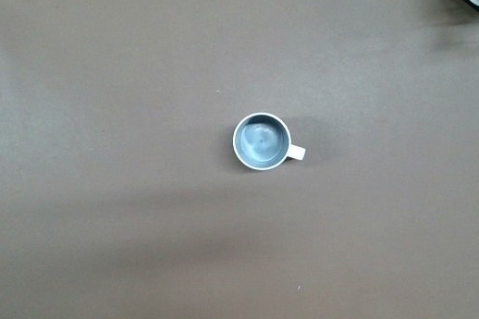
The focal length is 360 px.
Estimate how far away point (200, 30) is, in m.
0.571
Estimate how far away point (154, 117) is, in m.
0.600
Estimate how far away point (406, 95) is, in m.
0.580
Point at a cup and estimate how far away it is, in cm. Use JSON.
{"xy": [264, 145], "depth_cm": 60.1}
